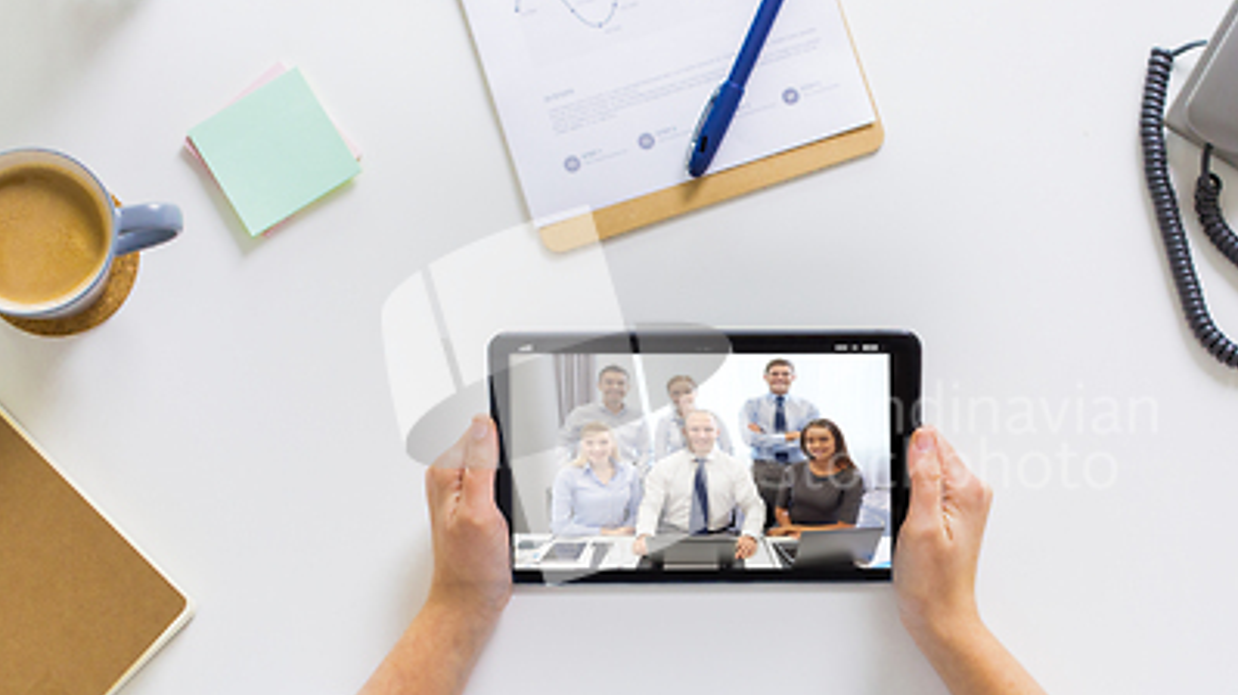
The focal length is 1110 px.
Q: What's the distance to the blue pen from the camera position? Tell me briefly.
A: Maybe 625 millimeters.
Q: Between the clipboard at pixel (721, 181) and the spot at pixel (190, 519), what's the distance? Tell me briefly.
A: Approximately 365 millimeters.
Q: Give the 3D distance separating the blue pen at pixel (743, 63) and the tablet computer at pixel (702, 448). Tell me briefly.
A: Approximately 218 millimeters.
Q: I'm wondering how far the green sticky note at pixel (274, 153) is from the coiled phone cord at pixel (1214, 234). Tell me briefly.
A: 543 millimeters or so.
Q: Camera distance of the coiled phone cord? Answer in a sentence.
A: I'd say 645 millimeters.
Q: Looking at this photo, what's the depth of the clipboard at pixel (721, 181)? Tell me briefly.
A: About 640 millimeters from the camera.
